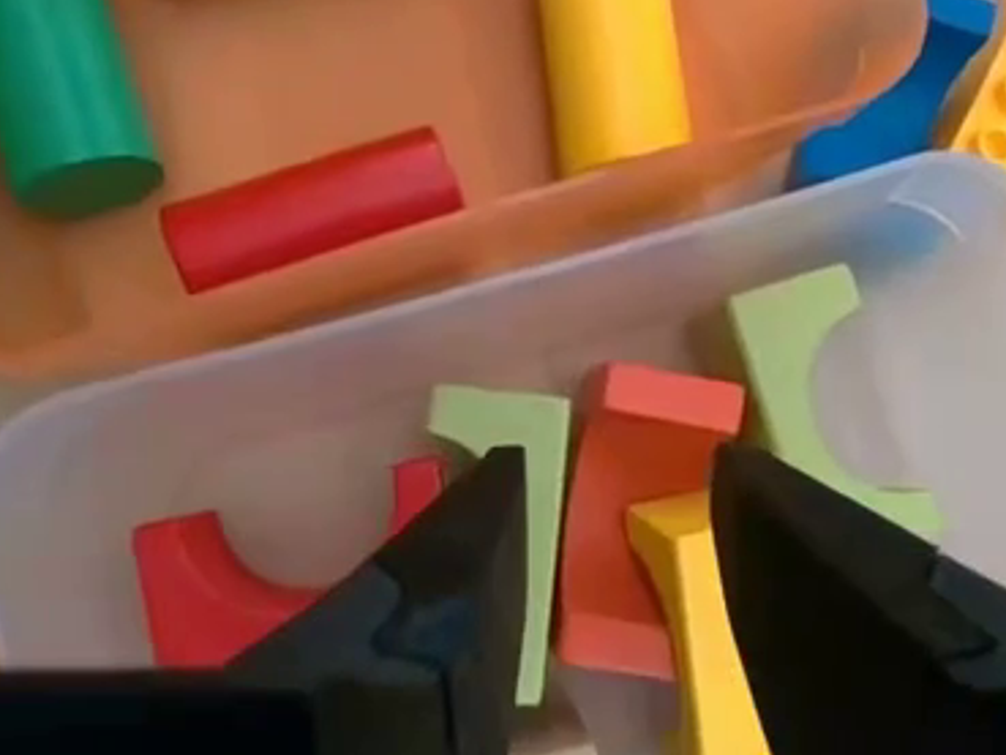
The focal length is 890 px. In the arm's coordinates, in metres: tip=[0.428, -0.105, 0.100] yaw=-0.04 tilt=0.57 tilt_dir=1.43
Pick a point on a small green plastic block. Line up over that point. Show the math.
Small green plastic block: pixel (483, 418)
Spot straight below the gripper: (553, 515)
Gap right in the image ~ -0.015 m
Gap up in the image ~ 0.019 m
Image right, in the arm's axes = (cos(yaw), sin(yaw)) = (cos(-0.04), sin(-0.04)) = (0.999, -0.040)
Image up, in the arm's axes = (-sin(yaw), cos(yaw)) = (0.040, 0.999)
Move = gap right * image right + gap up * image up = -0.015 * (0.999, -0.040) + 0.019 * (0.040, 0.999) = (-0.014, 0.020) m
New position = tip + move = (0.428, -0.105) + (-0.014, 0.020) = (0.414, -0.085) m
Distance to move = sqrt((-0.014)**2 + 0.020**2) = 0.024 m
Lined up before the move (within 0.02 m)? 0.024 >= 0.02, so no
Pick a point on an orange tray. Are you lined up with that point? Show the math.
Orange tray: pixel (325, 47)
Spot straight below the gripper: (553, 515)
Gap right in the image ~ -0.055 m
Gap up in the image ~ 0.112 m
Image right, in the arm's axes = (cos(yaw), sin(yaw)) = (cos(-0.04), sin(-0.04)) = (0.999, -0.040)
Image up, in the arm's axes = (-sin(yaw), cos(yaw)) = (0.040, 0.999)
Move = gap right * image right + gap up * image up = -0.055 * (0.999, -0.040) + 0.112 * (0.040, 0.999) = (-0.050, 0.114) m
New position = tip + move = (0.428, -0.105) + (-0.050, 0.114) = (0.378, 0.009) m
Distance to move = sqrt((-0.050)**2 + 0.114**2) = 0.124 m
Lined up (within 0.02 m)? 0.124 >= 0.02, so no
